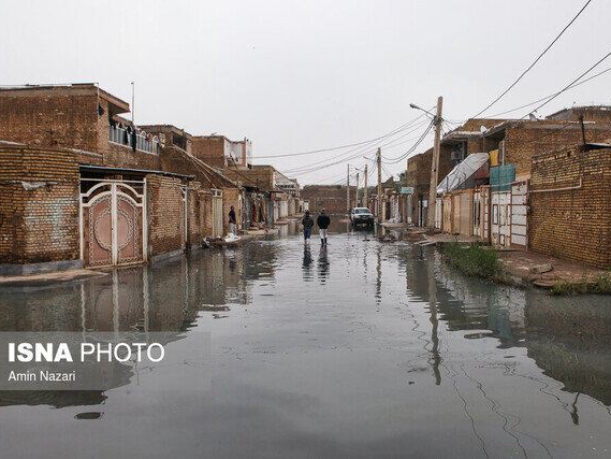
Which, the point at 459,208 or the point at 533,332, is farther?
the point at 459,208

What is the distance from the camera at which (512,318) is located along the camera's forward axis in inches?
325

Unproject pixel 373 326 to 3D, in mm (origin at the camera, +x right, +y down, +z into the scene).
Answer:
(1021, 1457, 7901)

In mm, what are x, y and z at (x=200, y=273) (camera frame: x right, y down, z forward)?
(-2862, 1199, 14349)

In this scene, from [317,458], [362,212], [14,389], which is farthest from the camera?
[362,212]

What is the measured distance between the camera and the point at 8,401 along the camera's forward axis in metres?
4.94

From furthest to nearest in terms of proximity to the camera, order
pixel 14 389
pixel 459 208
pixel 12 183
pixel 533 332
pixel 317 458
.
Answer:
pixel 459 208
pixel 12 183
pixel 533 332
pixel 14 389
pixel 317 458

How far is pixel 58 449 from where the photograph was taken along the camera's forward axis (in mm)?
3982

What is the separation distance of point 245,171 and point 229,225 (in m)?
26.3

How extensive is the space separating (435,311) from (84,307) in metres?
6.14

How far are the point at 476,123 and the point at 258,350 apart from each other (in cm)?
3605

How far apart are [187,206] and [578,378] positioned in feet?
58.3

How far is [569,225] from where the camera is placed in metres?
14.2

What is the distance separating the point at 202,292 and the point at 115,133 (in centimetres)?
1791

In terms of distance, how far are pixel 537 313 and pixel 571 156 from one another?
7.40 metres

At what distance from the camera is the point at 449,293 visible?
10700mm

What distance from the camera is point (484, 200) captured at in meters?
23.6

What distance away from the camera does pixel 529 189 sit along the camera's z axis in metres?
17.7

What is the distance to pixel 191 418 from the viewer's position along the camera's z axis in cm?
454

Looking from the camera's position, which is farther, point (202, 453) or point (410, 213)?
point (410, 213)

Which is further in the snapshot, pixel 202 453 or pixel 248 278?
pixel 248 278

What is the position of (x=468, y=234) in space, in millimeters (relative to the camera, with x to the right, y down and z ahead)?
(8339, 275, 26686)

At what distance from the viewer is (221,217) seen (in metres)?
29.6
